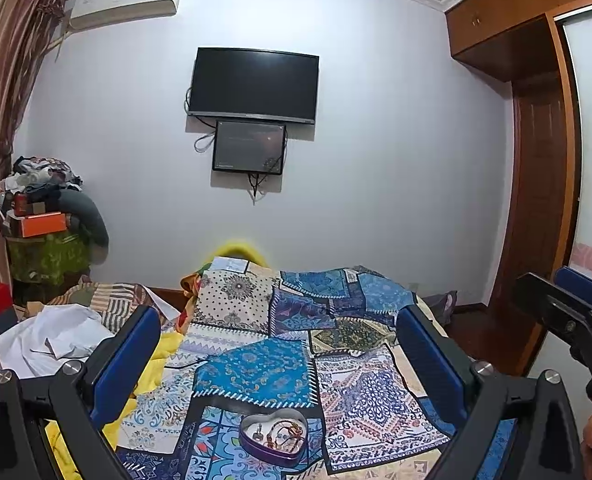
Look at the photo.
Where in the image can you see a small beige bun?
Not in the image
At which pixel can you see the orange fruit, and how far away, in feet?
Not visible
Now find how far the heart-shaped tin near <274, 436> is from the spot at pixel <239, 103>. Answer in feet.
5.1 feet
